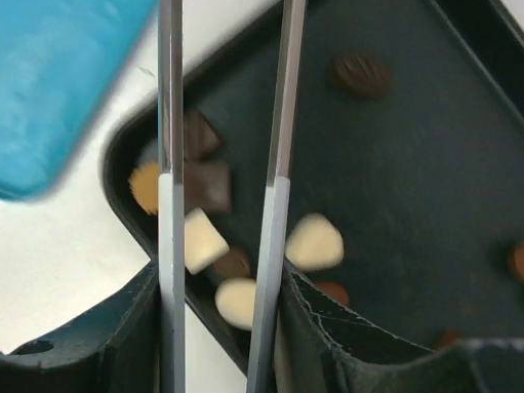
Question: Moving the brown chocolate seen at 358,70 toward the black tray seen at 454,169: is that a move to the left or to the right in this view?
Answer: right

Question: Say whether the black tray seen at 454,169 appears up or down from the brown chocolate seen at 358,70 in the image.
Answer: down

